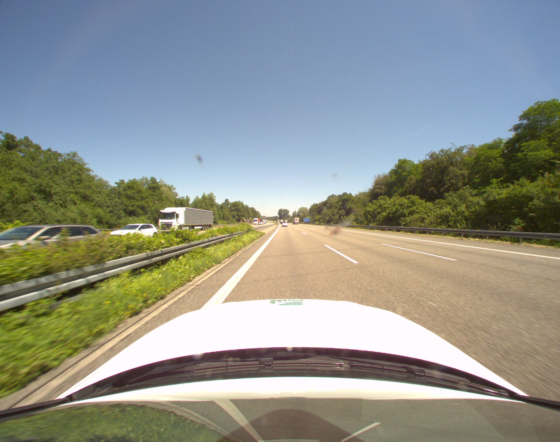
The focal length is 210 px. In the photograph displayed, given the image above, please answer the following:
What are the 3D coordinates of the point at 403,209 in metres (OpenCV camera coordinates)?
(16.92, -1.40, 29.57)

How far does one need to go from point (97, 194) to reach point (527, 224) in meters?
50.4

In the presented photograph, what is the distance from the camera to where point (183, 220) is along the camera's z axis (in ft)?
107

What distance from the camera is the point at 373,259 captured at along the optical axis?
8.19 m

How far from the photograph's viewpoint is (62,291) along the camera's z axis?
126 inches

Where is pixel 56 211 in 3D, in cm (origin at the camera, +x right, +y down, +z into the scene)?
(-2461, -86, 2265)

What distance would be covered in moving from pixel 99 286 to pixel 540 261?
12.6 m

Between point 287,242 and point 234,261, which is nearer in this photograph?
point 234,261

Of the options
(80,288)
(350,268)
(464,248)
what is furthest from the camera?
(464,248)

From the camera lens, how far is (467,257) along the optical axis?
8.26 m

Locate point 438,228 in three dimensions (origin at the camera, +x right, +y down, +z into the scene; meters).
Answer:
(16.10, 0.90, 21.78)

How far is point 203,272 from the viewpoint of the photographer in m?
6.49

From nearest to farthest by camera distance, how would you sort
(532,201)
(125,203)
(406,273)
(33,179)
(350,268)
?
(406,273), (350,268), (532,201), (33,179), (125,203)

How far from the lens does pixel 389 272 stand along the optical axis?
6.08 meters

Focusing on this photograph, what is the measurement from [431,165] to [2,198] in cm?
6642

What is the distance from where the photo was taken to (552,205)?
13.2 meters

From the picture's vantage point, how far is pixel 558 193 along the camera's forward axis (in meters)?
13.4

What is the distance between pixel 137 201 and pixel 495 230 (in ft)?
195

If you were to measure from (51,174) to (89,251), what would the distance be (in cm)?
3322

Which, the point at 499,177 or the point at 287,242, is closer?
the point at 287,242

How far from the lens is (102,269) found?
408 cm

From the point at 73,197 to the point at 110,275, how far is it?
31.6 metres
